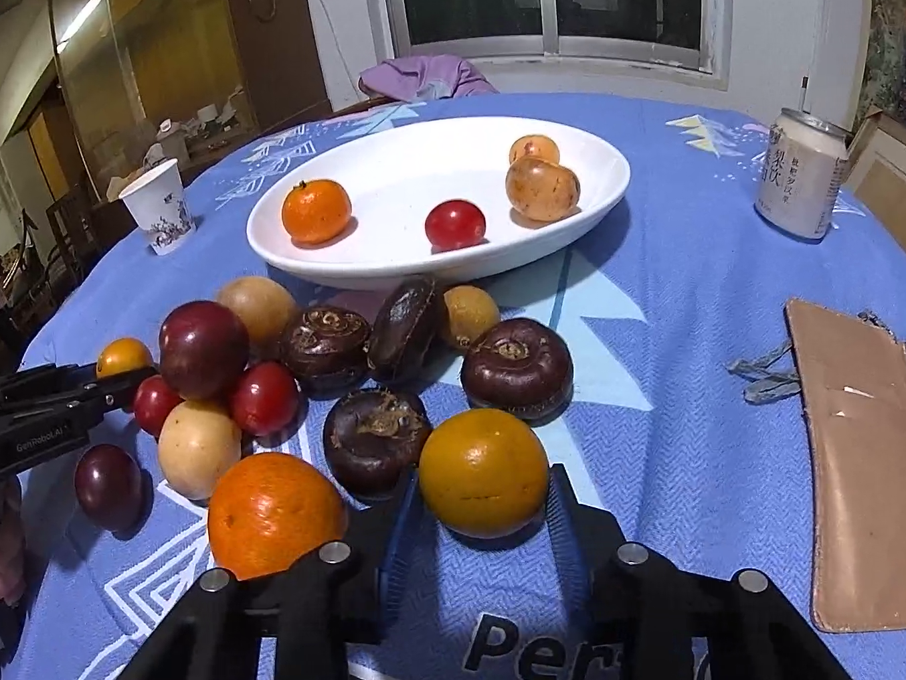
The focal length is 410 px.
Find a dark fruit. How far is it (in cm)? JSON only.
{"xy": [518, 369], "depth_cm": 14.7}
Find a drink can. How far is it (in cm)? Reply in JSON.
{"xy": [804, 166], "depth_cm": 19.2}
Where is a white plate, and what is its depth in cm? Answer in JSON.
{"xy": [399, 173], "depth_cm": 31.7}
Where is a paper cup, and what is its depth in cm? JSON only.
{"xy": [154, 200], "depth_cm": 27.3}
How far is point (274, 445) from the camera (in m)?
0.157
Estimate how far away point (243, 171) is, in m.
0.453
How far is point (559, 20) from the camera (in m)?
0.990
